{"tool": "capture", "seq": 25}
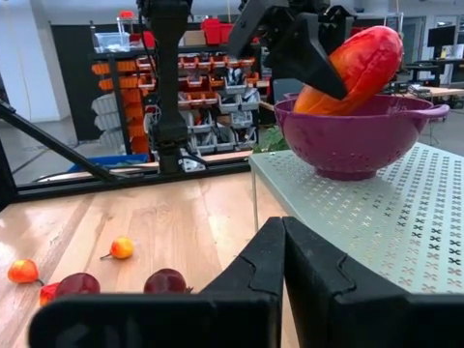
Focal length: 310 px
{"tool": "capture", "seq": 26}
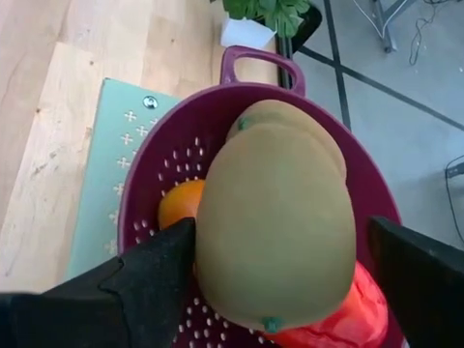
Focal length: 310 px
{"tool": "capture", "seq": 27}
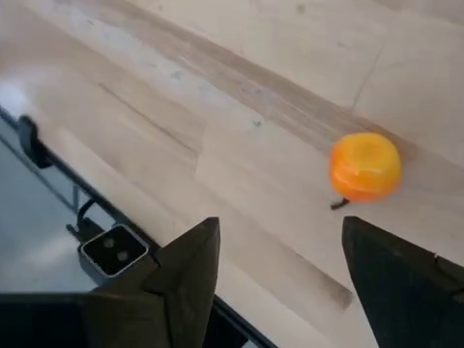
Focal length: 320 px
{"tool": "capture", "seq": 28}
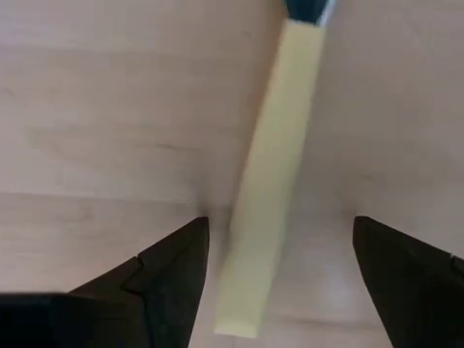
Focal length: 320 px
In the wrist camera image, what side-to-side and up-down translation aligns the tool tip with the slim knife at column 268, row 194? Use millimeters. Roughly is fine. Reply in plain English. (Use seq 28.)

Before approaching the slim knife at column 268, row 194, the arm must first move 4 mm to the left and 12 mm up.

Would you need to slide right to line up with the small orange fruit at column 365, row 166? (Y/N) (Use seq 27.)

Y.

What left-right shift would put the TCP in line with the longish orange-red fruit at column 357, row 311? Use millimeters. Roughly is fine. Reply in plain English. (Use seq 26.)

Lining my fingers up with the longish orange-red fruit at column 357, row 311 takes a sideways move of 33 mm to the right.

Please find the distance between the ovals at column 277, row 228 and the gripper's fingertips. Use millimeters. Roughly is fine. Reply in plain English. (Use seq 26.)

Distance from the claw tips to the ovals at column 277, row 228 is estimated at 22 mm.

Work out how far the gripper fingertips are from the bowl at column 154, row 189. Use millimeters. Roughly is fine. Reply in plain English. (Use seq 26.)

Distance from the fingertips to the bowl at column 154, row 189: 55 mm.

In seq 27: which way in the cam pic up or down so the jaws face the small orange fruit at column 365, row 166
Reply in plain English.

As shown by the wrist cam, the gripper reaches the small orange fruit at column 365, row 166 in aim by moving up.

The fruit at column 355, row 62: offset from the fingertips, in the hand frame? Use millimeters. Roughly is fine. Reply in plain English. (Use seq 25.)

In the end effector's own frame, reaching the fruit at column 355, row 62 takes a move of 81 mm to the right, 53 mm up and 196 mm forward.

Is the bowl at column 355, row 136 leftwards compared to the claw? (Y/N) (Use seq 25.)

N.

